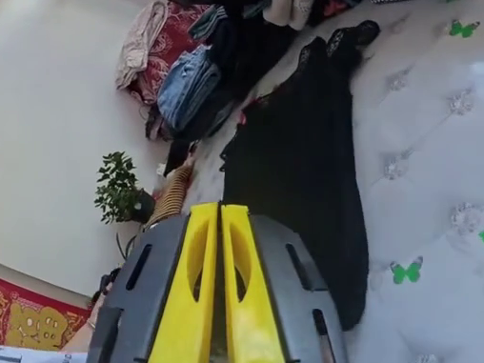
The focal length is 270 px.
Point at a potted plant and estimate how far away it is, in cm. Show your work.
Location: (117, 197)
Edges: (123, 221), (125, 154)
Apparent size = √((125 - 123)² + (221 - 154)²) = 67 px
True size ≈ 42.0 cm
Depth = focal length · true size / apparent size = 270 · 42.0 / 67 = 169.3 cm
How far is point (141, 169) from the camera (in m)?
2.078
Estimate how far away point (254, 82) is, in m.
0.989
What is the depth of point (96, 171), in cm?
198.2
